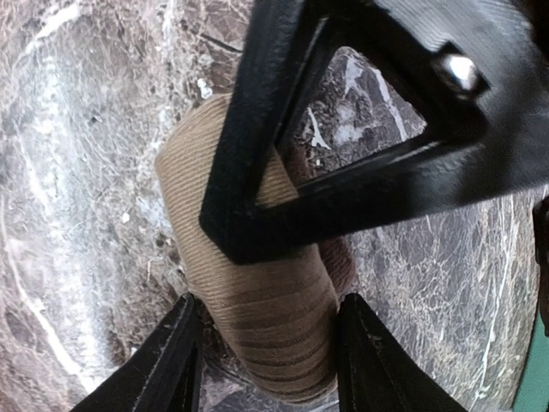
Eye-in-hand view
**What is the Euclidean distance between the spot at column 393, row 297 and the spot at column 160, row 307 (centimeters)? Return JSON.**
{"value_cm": 10.4}

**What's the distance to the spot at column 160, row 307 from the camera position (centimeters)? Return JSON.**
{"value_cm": 9.1}

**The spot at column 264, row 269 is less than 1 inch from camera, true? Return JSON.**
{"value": false}

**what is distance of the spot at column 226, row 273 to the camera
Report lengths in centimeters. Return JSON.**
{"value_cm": 7.5}

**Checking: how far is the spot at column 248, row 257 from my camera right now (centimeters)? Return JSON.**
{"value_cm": 6.9}

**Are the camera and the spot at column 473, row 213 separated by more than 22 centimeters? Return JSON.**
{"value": false}

